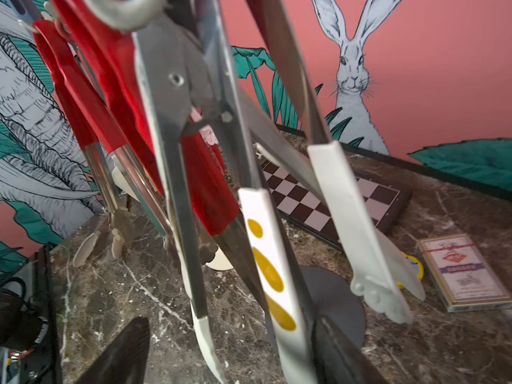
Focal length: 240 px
**Question:** To get the checkered board at pixel <385, 196> more centred, should the arm rotate the camera a bit right? Format: JSON
**Answer:** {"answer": "yes"}

**Question:** Moving the small box at pixel <466, 281> away from the photo's centre by pushing: which side is the pusher on, left or right? Format: JSON
**Answer:** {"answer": "left"}

**Question:** In a 1x2 grid whose cells are indexed by decreasing x, which cell contains the small box at pixel <466, 281>, column 0 or column 1? Format: JSON
**Answer:** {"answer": "column 0"}

